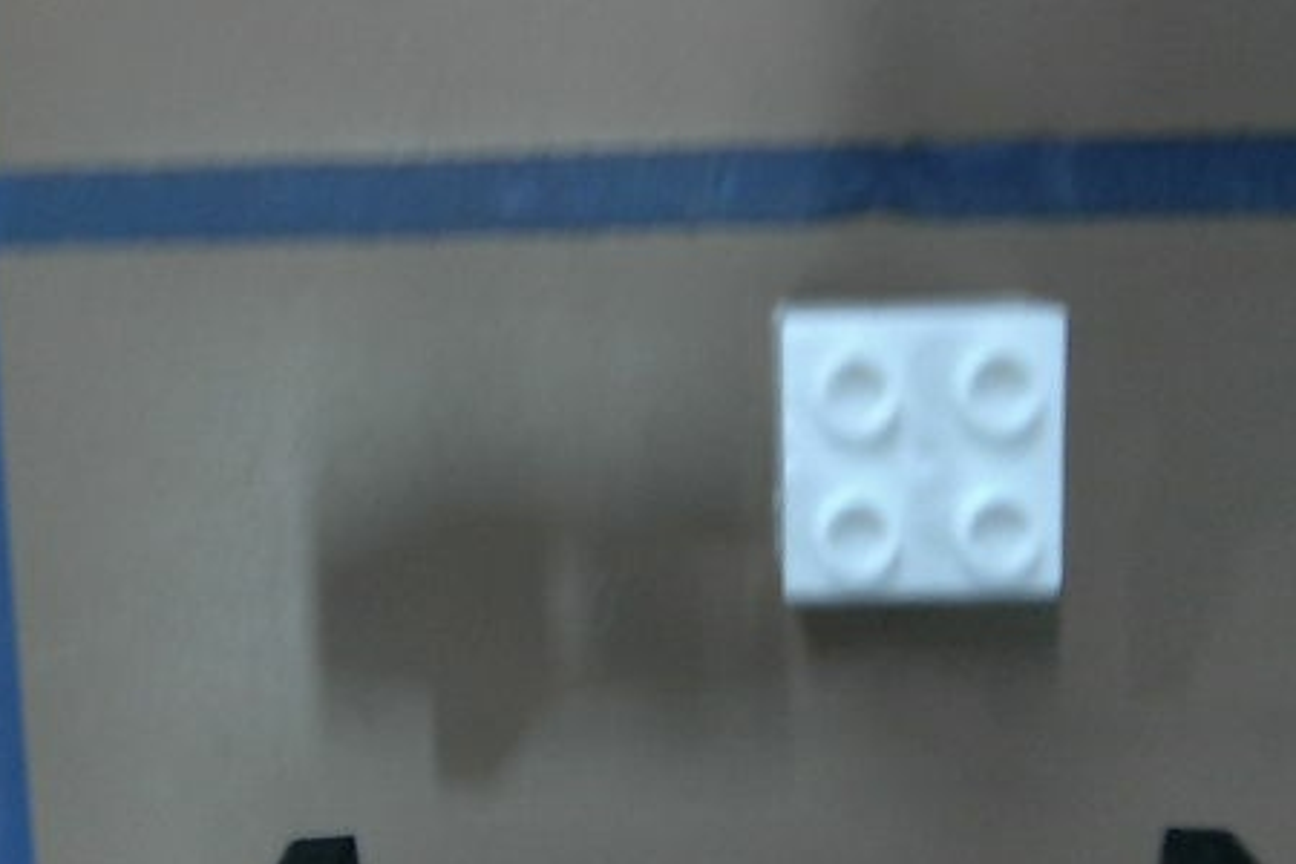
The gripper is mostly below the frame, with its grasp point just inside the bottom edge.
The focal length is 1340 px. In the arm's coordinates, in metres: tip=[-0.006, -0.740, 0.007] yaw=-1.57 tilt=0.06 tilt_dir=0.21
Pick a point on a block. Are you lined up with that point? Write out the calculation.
Block: at (923, 410)
Where the gripper would land: (760, 793)
Gap right in the picture ≈ 0.018 m
Gap up in the picture ≈ 0.053 m
Picture right, in the arm's axes = (cos(yaw), sin(yaw)) = (cos(-1.57), sin(-1.57)) = (0.001, -1.000)
Picture up, in the arm's axes = (-sin(yaw), cos(yaw)) = (1.000, 0.001)
Move = gap right × picture right + gap up × picture up = 0.018 × (0.001, -1.000) + 0.053 × (1.000, 0.001) = (0.053, -0.018) m
New position = tip + move = (-0.006, -0.740) + (0.053, -0.018) = (0.047, -0.758) m
Distance to move = √(0.053² + (-0.018)²) = 0.056 m
Lined up (within 0.02 m)? 0.056 ≥ 0.02, so no
